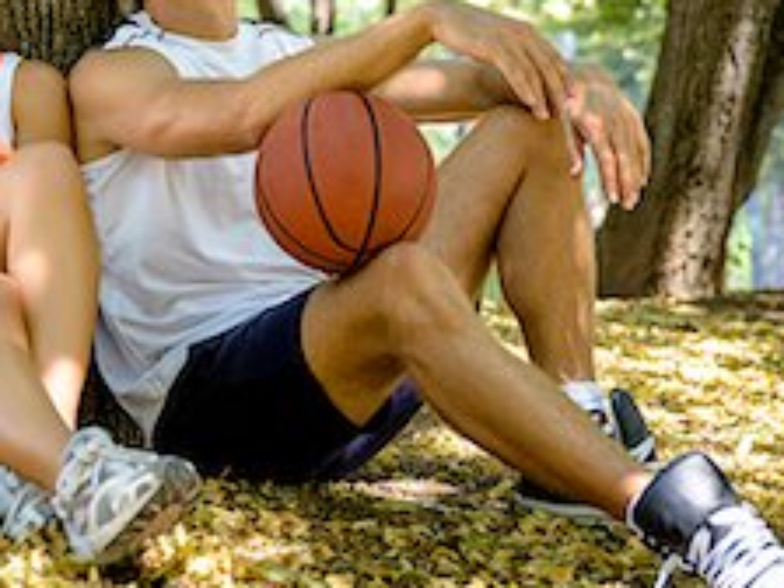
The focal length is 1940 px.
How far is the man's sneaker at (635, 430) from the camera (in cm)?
416.4
